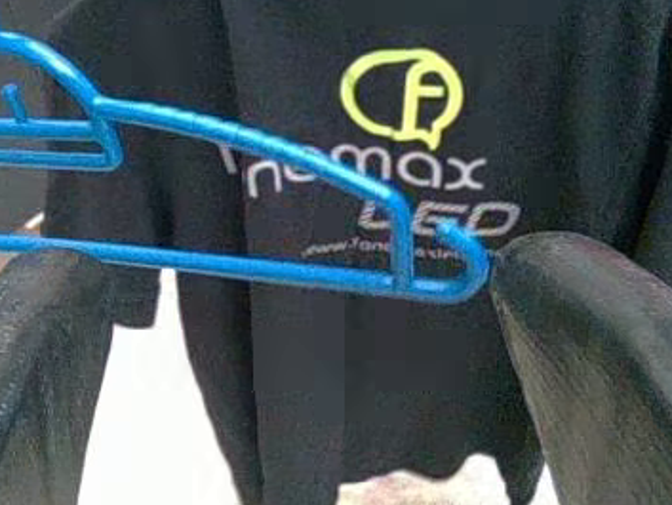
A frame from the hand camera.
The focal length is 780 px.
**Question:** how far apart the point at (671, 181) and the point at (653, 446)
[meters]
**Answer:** 0.417

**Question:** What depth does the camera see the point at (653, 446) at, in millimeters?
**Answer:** 70

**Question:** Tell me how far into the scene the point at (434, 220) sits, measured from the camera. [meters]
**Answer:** 0.493

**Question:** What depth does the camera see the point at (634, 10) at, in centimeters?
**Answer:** 39.7

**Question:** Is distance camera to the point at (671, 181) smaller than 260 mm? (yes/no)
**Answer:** no

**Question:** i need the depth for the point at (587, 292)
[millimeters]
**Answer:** 87

